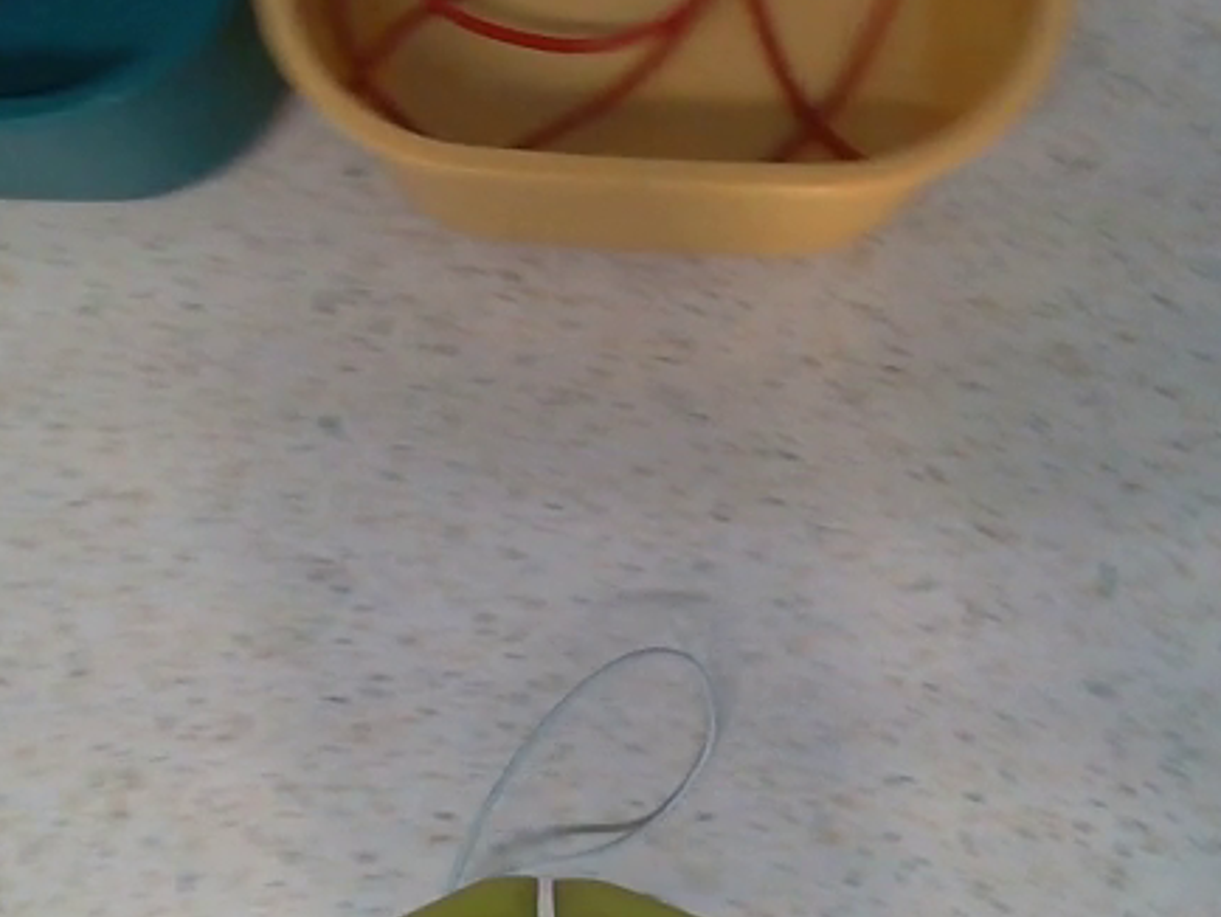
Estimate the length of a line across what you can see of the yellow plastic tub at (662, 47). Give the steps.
Actual span ≈ 15.5 cm
Edges: (271, 47), (1059, 47)
Apparent span = 1059 - 271 = 788 px
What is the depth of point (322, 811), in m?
0.262
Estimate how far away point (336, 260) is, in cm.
28.3
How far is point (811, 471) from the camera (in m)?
0.268
